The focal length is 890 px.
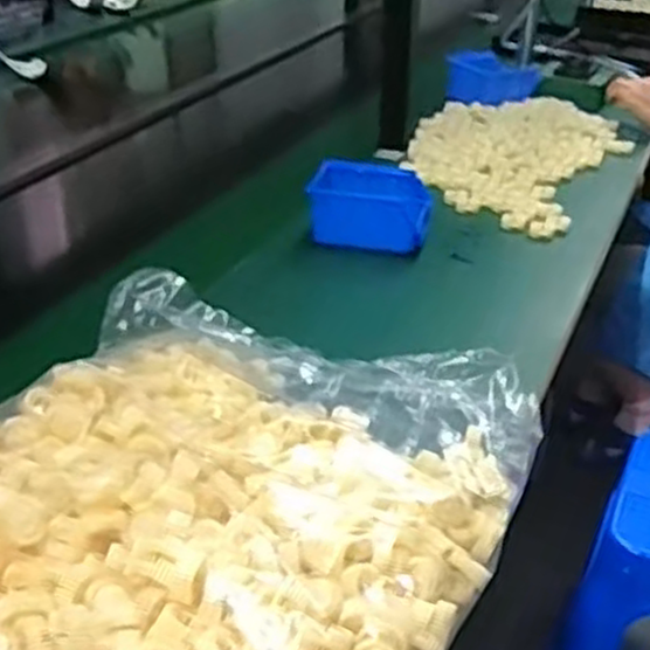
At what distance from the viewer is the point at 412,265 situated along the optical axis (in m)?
1.11

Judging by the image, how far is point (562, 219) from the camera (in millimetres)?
1186

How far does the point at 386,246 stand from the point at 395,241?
13 millimetres

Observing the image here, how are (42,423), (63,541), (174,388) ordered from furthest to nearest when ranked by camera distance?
(174,388)
(42,423)
(63,541)

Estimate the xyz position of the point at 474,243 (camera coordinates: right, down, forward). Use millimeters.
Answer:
(191, -98, 1159)

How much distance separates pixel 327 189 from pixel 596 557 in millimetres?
585

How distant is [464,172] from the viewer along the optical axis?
134.8 cm

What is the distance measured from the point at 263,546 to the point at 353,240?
0.62 metres

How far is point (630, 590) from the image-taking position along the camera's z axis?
1.08 meters

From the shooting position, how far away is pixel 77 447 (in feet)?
2.10

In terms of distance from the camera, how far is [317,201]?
1126mm

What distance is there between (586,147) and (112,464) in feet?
3.59

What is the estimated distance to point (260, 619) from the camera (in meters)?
0.49

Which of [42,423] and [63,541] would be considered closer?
[63,541]

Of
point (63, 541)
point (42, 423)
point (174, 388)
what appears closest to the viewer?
point (63, 541)

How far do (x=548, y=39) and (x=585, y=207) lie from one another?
69.8cm

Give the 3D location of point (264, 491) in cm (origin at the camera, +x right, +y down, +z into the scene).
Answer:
(-4.1, 11.7, 61.2)

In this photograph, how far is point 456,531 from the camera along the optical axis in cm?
62.7

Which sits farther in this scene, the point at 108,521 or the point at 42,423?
the point at 42,423

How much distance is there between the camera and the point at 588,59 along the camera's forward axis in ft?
5.85

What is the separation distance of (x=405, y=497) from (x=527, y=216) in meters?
0.66

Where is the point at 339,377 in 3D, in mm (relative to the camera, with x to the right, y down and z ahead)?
(15, 52, 848)
